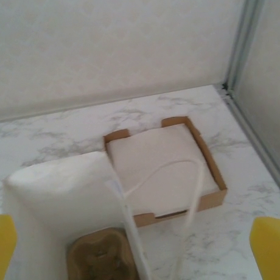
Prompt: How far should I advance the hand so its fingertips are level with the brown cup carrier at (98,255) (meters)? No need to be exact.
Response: 0.22 m

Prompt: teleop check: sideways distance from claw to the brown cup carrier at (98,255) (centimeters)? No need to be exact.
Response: left 6 cm

